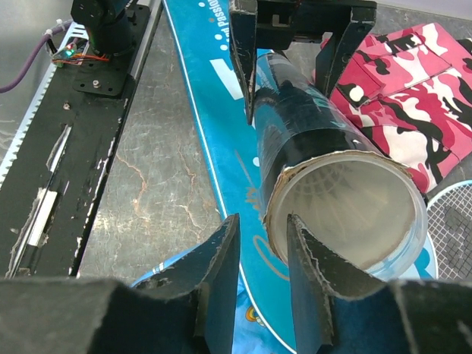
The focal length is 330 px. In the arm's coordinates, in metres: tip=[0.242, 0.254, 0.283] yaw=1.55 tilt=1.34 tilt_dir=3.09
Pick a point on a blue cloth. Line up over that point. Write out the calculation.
Blue cloth: pixel (258, 349)
Spot straight below the gripper: (263, 220)
Gap right in the image ≈ 0.033 m
Gap up in the image ≈ -0.058 m
Image right, in the arm's axes = (cos(yaw), sin(yaw)) = (cos(1.55), sin(1.55)) = (0.021, 1.000)
Image up, in the arm's axes = (-sin(yaw), cos(yaw)) = (-1.000, 0.021)
Move = gap right · image right + gap up · image up = 0.033 · (0.021, 1.000) + (-0.058) · (-1.000, 0.021) = (0.059, 0.032) m
New position = tip + move = (0.242, 0.254) + (0.059, 0.032) = (0.301, 0.286) m
Length of the move = √(0.059² + 0.032²) = 0.067 m
Lined up already (within 0.02 m)? 0.067 ≥ 0.02, so no
